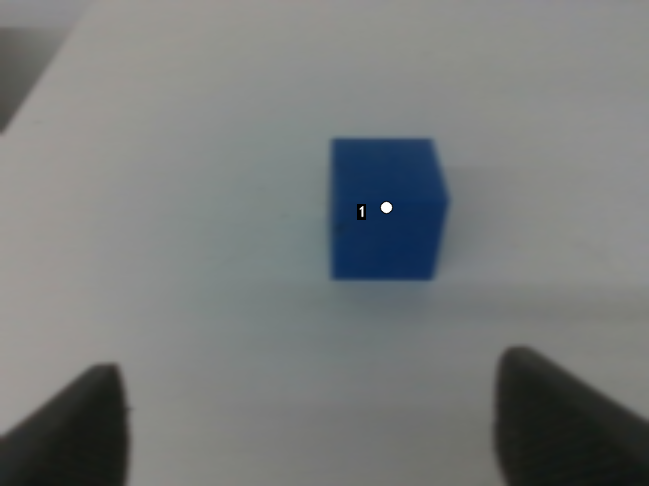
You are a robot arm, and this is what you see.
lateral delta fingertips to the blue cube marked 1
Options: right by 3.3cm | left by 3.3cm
right by 3.3cm
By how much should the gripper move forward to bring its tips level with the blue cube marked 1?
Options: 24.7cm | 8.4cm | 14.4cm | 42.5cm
14.4cm
